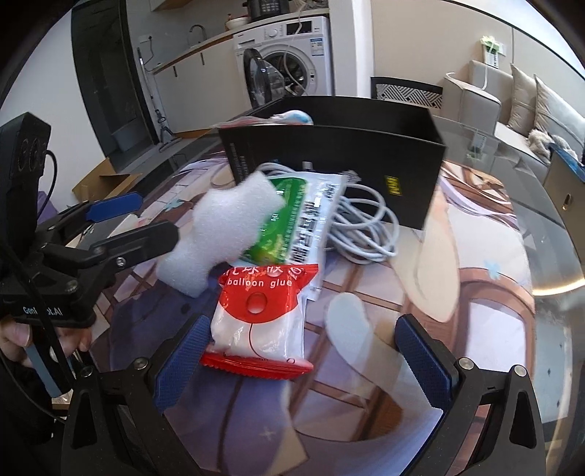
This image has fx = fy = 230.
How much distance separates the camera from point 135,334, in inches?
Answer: 4.9 inches from the camera.
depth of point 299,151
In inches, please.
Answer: Estimated at 6.1 inches.
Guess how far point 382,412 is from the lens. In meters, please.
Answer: 0.087 meters or so.
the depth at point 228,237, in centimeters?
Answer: Point 228,237 sits about 11.8 centimeters away.
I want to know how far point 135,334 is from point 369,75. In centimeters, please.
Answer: Somewhere around 168.8 centimeters.
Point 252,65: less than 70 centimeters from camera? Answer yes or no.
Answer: no
